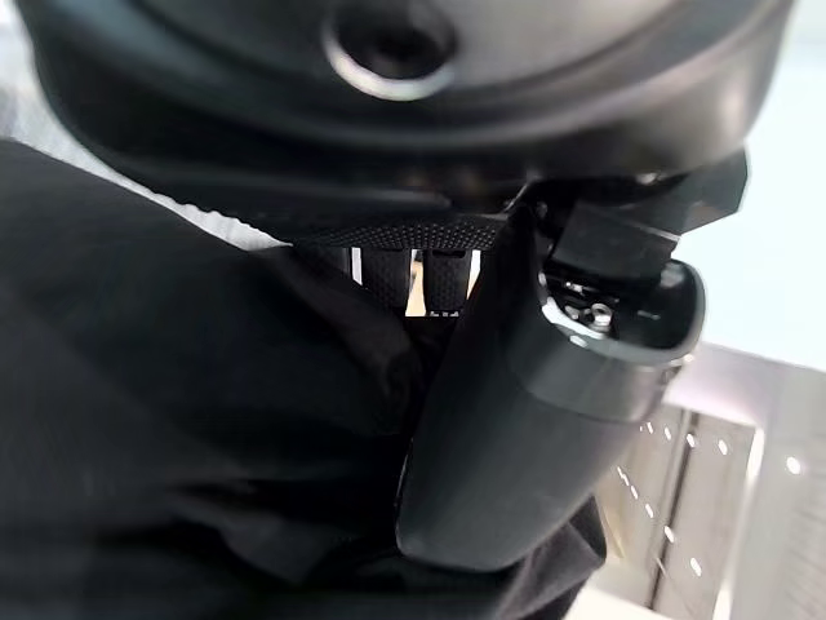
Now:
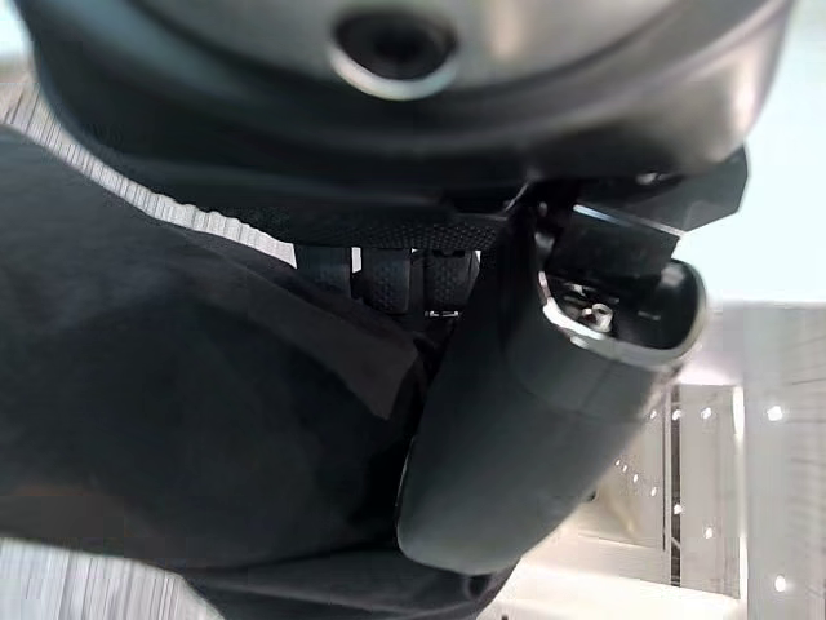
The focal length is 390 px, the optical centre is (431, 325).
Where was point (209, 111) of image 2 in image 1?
on the gripper
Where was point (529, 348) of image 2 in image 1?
on the gripper
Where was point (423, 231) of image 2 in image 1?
on the gripper
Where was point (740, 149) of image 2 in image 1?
on the gripper
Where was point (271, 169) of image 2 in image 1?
on the gripper
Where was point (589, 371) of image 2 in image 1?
on the gripper
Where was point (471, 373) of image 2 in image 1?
on the gripper
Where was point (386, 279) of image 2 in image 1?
moved
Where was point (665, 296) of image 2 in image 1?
on the gripper
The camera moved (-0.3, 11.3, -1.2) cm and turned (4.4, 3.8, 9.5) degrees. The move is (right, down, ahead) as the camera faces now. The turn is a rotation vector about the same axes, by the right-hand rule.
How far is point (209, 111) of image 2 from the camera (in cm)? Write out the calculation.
Match in image 1: it moves with the camera, so can't triangulate
Depth ≈ 5.3 cm
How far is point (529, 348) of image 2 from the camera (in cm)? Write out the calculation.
Match in image 1: it moves with the camera, so can't triangulate
Depth ≈ 6.6 cm
